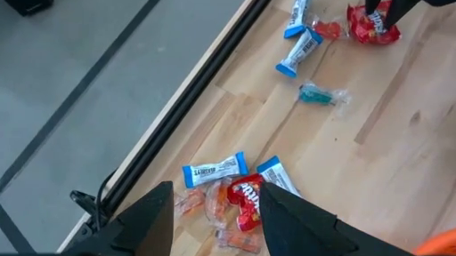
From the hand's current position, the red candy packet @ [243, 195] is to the right.
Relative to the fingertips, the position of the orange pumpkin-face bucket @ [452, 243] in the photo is lower.
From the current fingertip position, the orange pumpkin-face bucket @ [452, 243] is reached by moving 18.7 centimetres right, 8.9 centimetres down and 8.2 centimetres forward.
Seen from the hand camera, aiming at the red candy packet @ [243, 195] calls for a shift down.
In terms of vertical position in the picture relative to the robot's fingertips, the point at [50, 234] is further down.
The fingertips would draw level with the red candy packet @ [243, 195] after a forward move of 23.5 centimetres.
